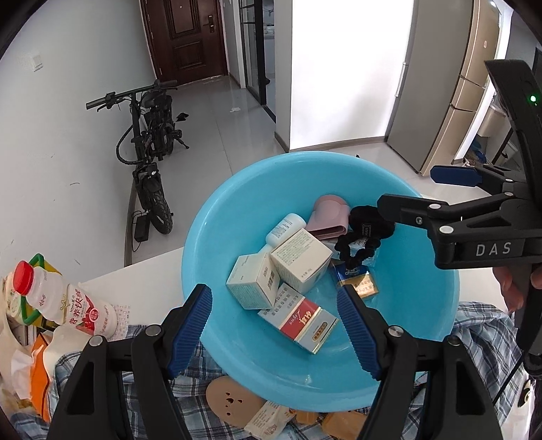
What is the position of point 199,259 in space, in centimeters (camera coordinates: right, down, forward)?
(-7.0, 3.8, 20.2)

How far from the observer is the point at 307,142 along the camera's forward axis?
5.188 feet

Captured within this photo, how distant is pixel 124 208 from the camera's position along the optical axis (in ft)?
4.083

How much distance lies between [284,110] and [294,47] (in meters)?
0.500

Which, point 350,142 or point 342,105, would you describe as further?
point 350,142

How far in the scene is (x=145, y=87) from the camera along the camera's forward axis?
30.82 inches

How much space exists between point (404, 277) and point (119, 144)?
4.161ft

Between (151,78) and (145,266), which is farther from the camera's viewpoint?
(151,78)

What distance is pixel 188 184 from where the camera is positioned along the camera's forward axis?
1491 mm

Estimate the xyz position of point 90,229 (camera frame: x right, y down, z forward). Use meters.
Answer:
(-0.889, 0.033, 0.790)

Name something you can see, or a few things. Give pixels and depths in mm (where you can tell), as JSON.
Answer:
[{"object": "yogurt bottle", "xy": [59, 302]}, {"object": "tan disc", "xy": [228, 401], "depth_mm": 185}, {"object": "blue basin", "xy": [218, 218], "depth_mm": 241}, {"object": "white bottle", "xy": [285, 227], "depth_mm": 306}, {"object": "pink holder", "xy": [330, 218], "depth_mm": 300}, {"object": "black scrunchie", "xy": [359, 246], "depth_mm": 258}]

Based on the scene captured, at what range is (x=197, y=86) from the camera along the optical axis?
2.911 m

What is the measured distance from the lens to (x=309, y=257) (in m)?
0.256

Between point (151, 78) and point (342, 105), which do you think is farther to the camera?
point (151, 78)

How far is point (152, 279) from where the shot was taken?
1.012 ft

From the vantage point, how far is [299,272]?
0.803 ft

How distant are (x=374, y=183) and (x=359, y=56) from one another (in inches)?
53.99

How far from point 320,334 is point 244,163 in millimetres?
1497
